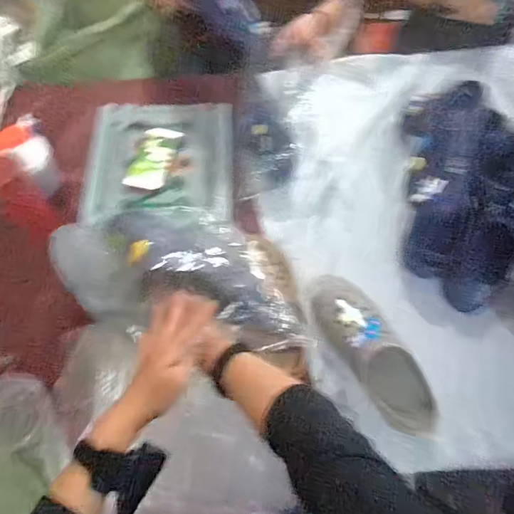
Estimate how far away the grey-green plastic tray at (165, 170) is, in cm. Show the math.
Opposite edges: (85, 168), (233, 168)
Actual span ≈ 31.4 cm
Span in pixels = 233 - 85 = 148 px
Focal length ≈ 410 px
Distance from the camera = focal length × actual span / span in pixels = 410 × 31.4 / 148 = 87.0 cm
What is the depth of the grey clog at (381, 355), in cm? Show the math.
Opposite edges: (317, 278), (432, 432)
Actual span ≈ 34.5 cm
Span in pixels = √((432 - 317)² + (432 - 278)²) = 192 px
Distance from the camera = focal length × actual span / span in pixels = 410 × 34.5 / 192 = 73.7 cm
